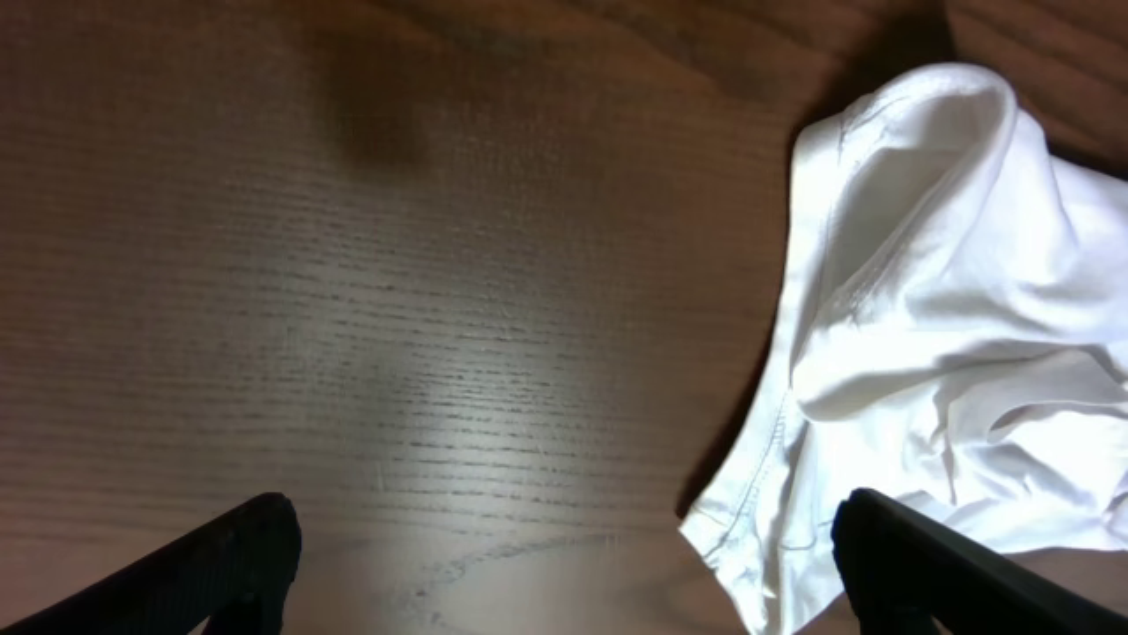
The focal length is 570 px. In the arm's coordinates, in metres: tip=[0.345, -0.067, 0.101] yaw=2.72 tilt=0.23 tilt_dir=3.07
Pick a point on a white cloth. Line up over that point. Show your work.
White cloth: pixel (942, 397)
Going straight down, the gripper lands at: (494, 299)
Error right in the picture ~ 0.178 m
Error up in the picture ~ -0.047 m
Picture right, in the arm's axes = (cos(yaw), sin(yaw)) = (cos(2.72), sin(2.72)) = (-0.912, 0.409)
Picture up, in the arm's axes = (-sin(yaw), cos(yaw)) = (-0.409, -0.912)
Move = error right * picture right + error up * picture up = 0.178 * (-0.912, 0.409) + (-0.047) * (-0.409, -0.912) = (-0.143, 0.116) m
Target = tip + move = (0.345, -0.067) + (-0.143, 0.116) = (0.202, 0.049) m
Length of the move = sqrt((-0.143)**2 + 0.116**2) = 0.184 m
Lined up before moving (within 0.02 m)? 0.184 >= 0.02, so no
